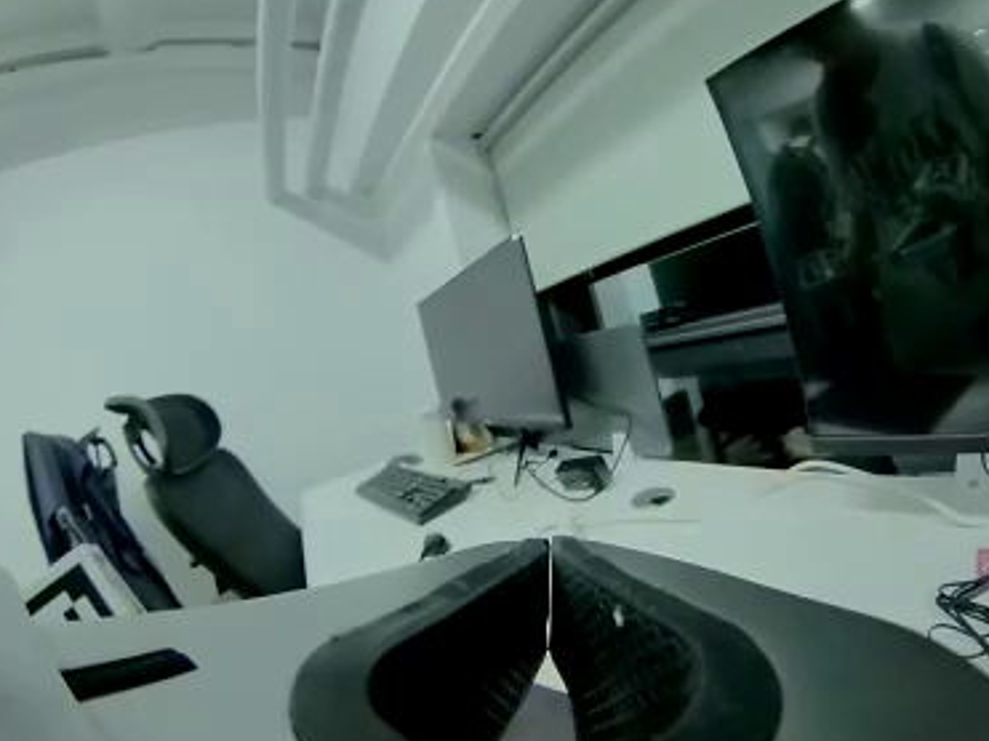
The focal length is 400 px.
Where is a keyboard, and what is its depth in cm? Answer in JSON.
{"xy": [398, 489], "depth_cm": 83.3}
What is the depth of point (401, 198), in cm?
153.2
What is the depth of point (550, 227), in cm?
115.9
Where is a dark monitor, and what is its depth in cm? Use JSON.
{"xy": [486, 331], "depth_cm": 82.5}
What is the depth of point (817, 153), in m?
0.259
